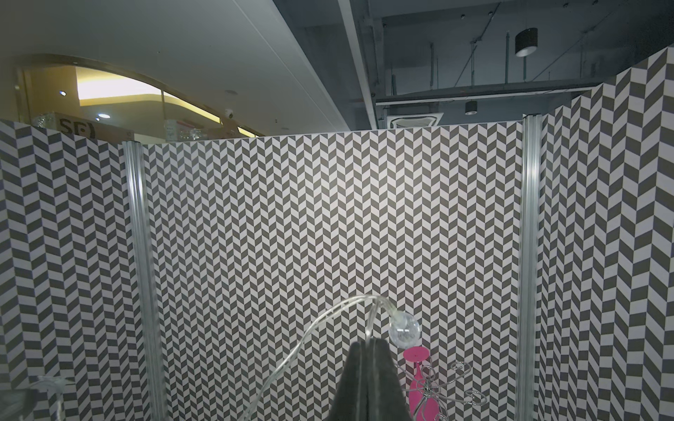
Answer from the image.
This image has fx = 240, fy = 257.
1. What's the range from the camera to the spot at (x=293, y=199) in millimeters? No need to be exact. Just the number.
696
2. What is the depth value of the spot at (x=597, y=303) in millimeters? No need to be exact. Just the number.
408
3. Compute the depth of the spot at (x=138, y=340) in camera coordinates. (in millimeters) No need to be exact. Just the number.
802
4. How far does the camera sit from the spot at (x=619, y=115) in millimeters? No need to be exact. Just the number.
370
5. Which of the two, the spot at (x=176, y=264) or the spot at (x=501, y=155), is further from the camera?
spot at (x=176, y=264)
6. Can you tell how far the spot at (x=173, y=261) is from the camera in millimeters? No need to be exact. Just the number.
773
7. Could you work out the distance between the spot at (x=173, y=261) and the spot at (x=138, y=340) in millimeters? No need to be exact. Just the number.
294
